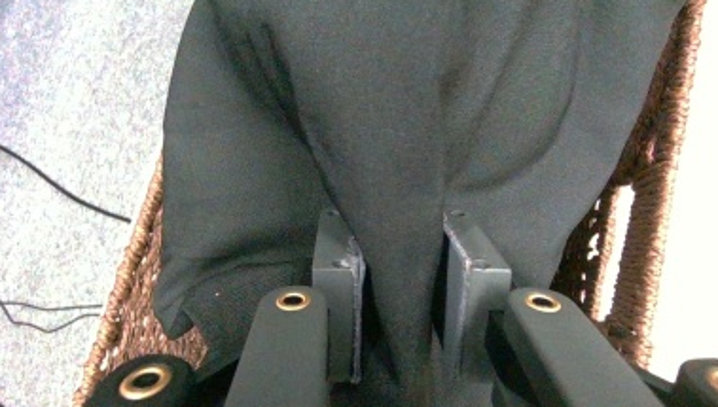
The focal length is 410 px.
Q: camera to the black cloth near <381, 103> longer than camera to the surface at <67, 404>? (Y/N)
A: N
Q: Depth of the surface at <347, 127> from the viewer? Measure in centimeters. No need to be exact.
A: 7 cm
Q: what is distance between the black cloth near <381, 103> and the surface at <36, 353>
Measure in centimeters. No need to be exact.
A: 136 cm
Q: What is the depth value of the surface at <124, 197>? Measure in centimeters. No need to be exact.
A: 109 cm
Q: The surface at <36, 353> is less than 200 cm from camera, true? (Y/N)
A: Y
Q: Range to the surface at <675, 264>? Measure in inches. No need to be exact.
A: 12 in
